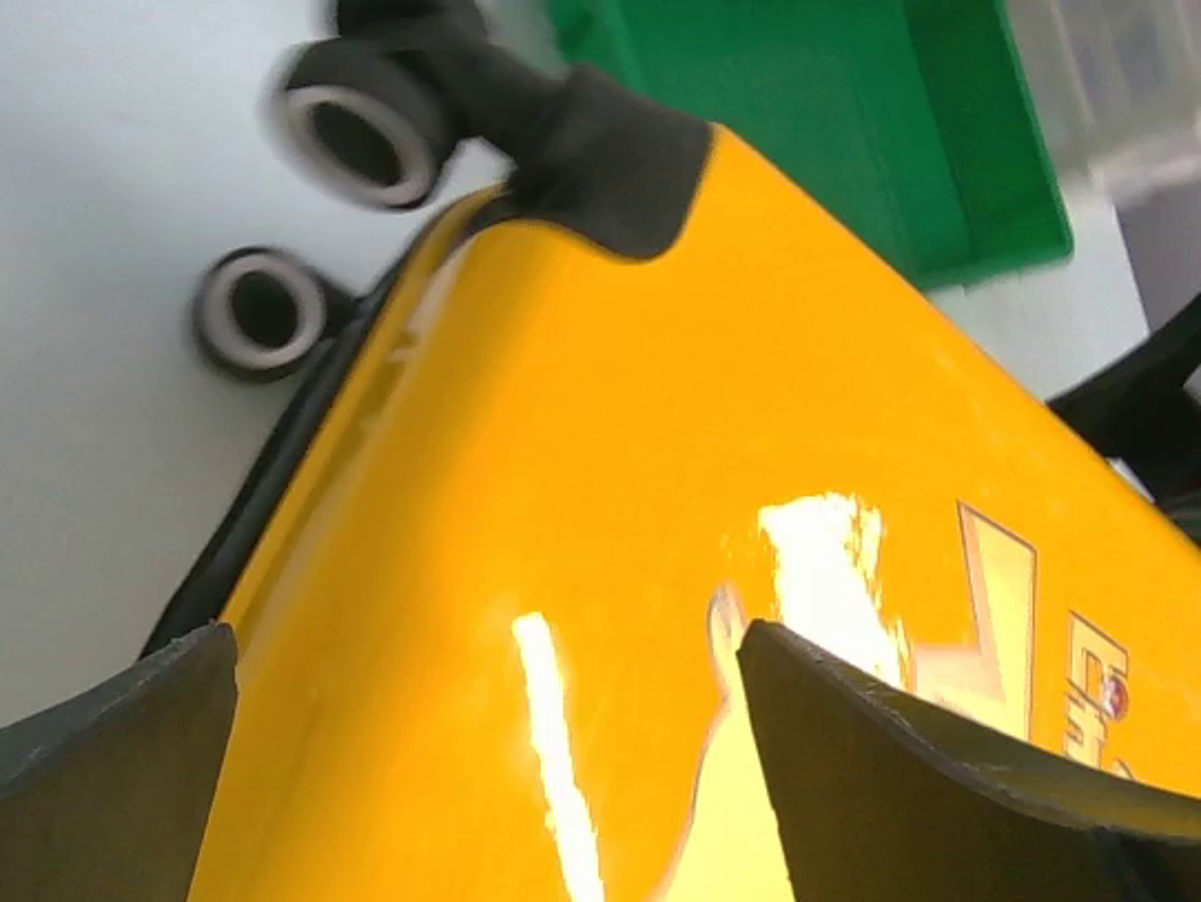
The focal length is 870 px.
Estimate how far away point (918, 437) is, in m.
0.255
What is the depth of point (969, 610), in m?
0.256
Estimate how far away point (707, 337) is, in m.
0.220
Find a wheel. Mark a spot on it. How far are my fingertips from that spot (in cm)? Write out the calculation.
Where the fingertips would meet: at (496, 642), depth ≈ 14.9 cm
Wheel: at (262, 311), depth ≈ 37.6 cm
Forward = object depth − fingertip depth = 37.6 − 14.9 = 22.7 cm
Right of the fingertips ≈ -10.5 cm
Down from the fingertips ≈ -11.8 cm
Total distance = √(forward² + right² + down²) = √(22.7² + (-10.5)² + (-11.8)²) = 27.7 cm
